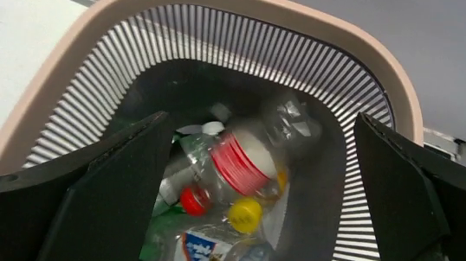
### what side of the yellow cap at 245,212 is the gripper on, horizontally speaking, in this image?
right

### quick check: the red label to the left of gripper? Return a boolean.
true

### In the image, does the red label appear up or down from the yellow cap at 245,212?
up

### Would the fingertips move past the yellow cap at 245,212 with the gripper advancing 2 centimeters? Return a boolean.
false

